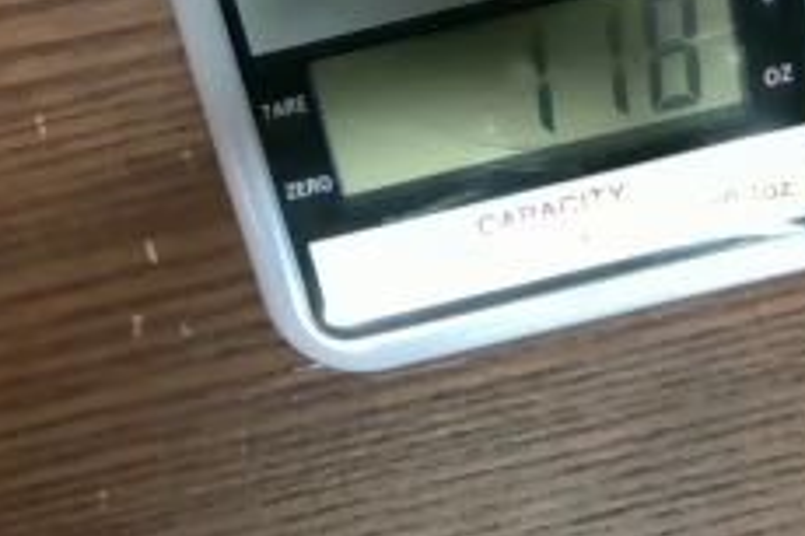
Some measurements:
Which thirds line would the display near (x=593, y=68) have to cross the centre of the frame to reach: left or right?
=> left
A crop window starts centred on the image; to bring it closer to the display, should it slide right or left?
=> right
